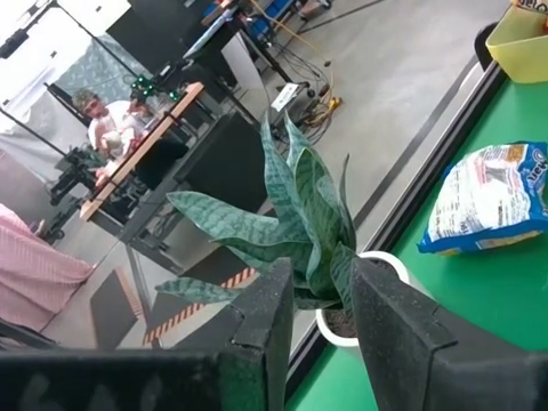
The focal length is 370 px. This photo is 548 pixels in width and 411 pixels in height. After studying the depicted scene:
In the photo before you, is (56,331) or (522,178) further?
(56,331)

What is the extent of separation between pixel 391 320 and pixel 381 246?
0.368m

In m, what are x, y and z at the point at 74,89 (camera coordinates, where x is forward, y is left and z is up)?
(3.382, 1.788, 1.041)

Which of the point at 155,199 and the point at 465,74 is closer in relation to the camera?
the point at 465,74

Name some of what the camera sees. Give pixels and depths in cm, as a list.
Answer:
- table (146, 145): 256.9 cm

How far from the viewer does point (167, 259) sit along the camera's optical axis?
2951 millimetres

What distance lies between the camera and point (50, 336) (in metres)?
4.331

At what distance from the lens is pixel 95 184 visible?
2.716m

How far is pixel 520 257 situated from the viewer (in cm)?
32.1

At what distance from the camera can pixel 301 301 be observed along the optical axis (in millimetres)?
288

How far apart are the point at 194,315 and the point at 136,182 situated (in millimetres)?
1138

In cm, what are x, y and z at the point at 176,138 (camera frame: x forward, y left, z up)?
(286.5, 74.5, 51.0)

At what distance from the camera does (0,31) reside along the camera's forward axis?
3418 millimetres

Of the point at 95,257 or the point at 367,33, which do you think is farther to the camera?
the point at 95,257

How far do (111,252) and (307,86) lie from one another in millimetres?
3194

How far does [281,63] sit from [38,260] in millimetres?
3683

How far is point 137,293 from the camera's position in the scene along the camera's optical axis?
3287 millimetres

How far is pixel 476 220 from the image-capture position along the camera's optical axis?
1.066ft
